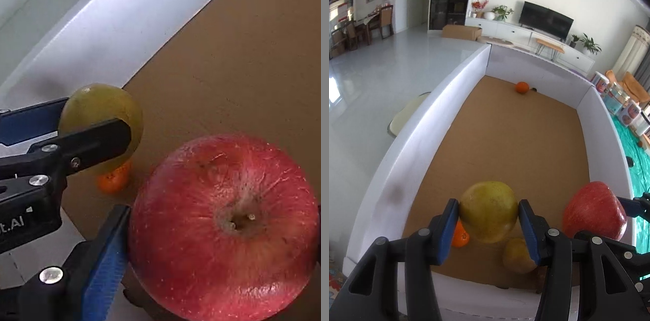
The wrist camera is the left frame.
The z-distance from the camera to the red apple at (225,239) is 84mm.
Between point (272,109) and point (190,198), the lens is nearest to point (190,198).
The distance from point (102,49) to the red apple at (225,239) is 201mm.
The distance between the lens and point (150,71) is 271mm.
